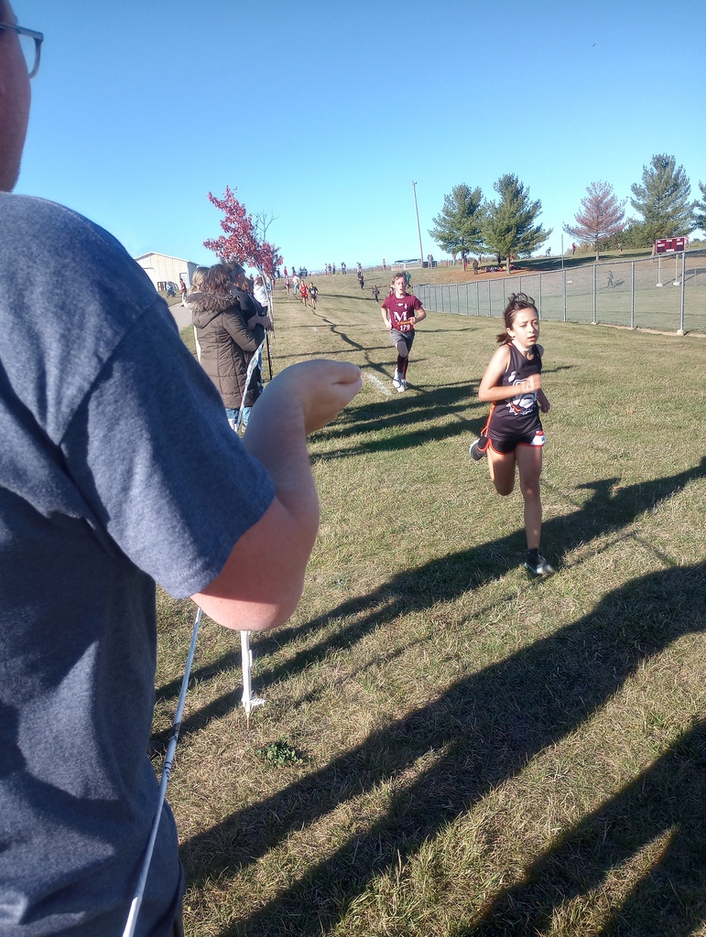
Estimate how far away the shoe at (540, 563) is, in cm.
380.0
